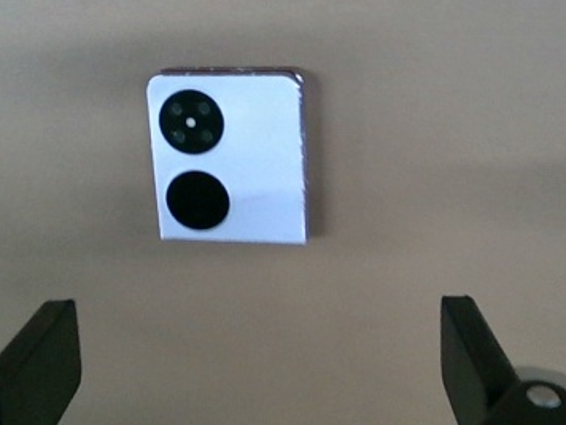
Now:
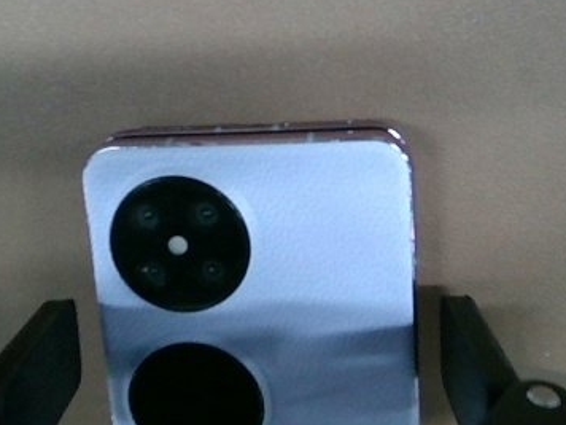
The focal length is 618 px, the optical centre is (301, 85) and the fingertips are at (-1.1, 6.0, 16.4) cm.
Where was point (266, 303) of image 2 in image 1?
[231, 152]
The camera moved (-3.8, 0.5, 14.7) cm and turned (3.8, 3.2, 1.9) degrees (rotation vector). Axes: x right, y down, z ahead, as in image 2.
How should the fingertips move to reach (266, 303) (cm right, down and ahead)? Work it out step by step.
Same point in image 1: (231, 152)
Lens distortion: small
Corrected for the turn = (231, 152) rotated by (-3.8, -3.2, -1.9) degrees = (198, 197)
Parallax in y = 197 - 303 = -106 px
Pixels from centre = 197 - 85 = 112 px
Depth = (focal length × move down - pixels from centre × move ahead) / parallax = (618 × 0.5 - 112 × 14.7) / (-106) = (309 - 1646.4) / (-106) = -1337.4 / (-106) = 12.6 cm
Right of the camera = (x - centre x) × depth / focal length = (266 - 301) × 12.6 / 618 = -0.7 cm
Down from the camera = (y - centre y) × depth / focal length = (303 - 85) × 12.6 / 618 = 4.4 cm
From the fingertips = (right, down, depth) - fingertips = (-0.7, 4.4, 12.6) - (-1.1, 6.0, 16.4) = (0.4, -1.6, -3.8) cm
Is that point where the fingertips would close? no
